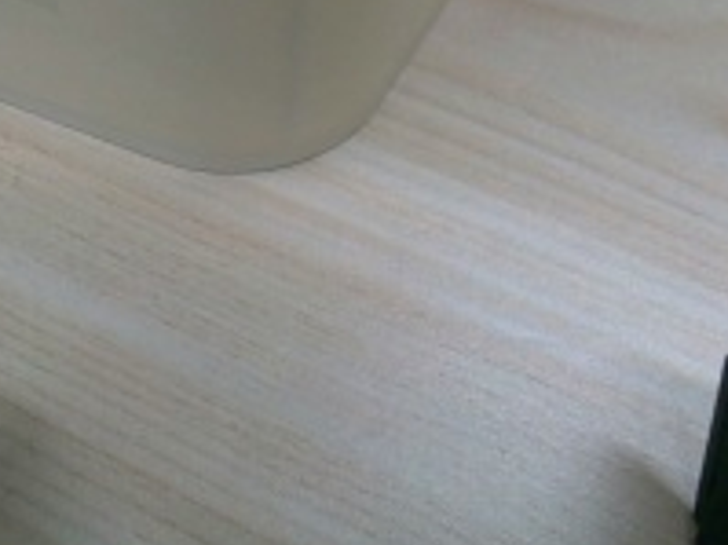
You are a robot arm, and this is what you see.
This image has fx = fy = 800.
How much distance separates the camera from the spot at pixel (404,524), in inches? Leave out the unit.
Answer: 3.8
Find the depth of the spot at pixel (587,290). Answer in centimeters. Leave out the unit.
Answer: 11.8
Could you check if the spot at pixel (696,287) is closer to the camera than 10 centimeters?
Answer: No
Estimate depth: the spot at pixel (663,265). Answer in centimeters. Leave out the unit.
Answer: 12.2
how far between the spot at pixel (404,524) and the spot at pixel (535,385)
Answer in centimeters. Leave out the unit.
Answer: 2.7
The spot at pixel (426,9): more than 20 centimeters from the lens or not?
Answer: No
